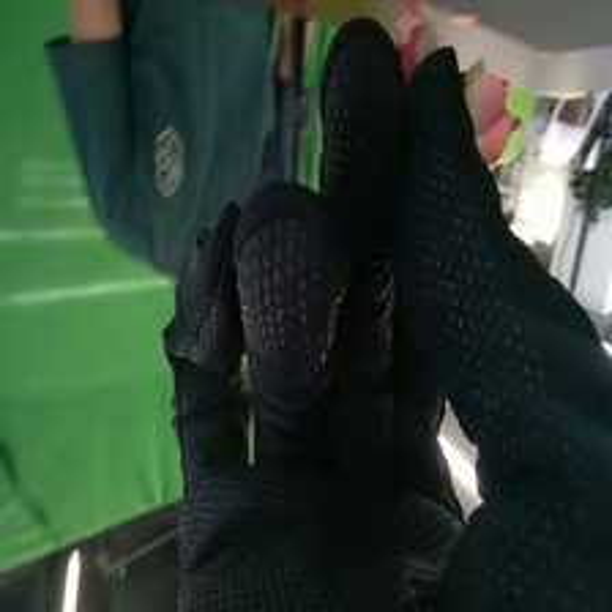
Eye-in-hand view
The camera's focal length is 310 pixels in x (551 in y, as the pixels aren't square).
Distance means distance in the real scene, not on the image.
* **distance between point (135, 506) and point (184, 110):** 105 cm
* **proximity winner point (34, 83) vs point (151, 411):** point (34, 83)
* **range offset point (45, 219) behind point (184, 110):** 30 cm
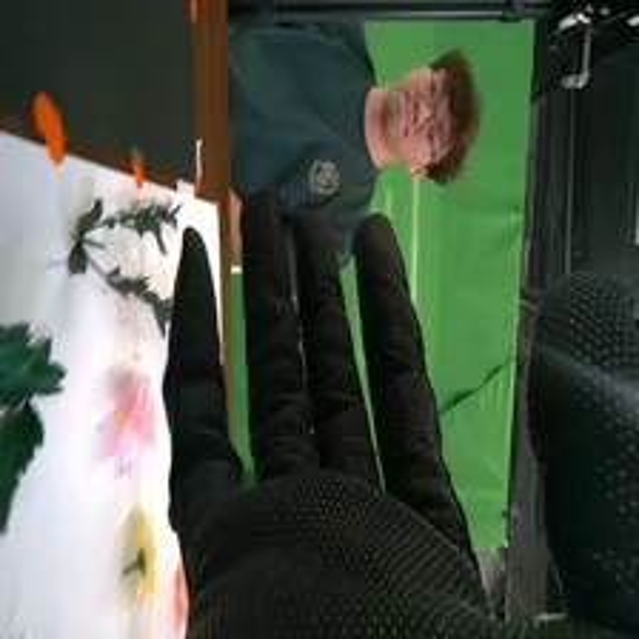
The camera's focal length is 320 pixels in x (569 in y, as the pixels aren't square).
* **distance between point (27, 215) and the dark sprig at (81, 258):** 3 cm
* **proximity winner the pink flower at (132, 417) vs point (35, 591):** point (35, 591)
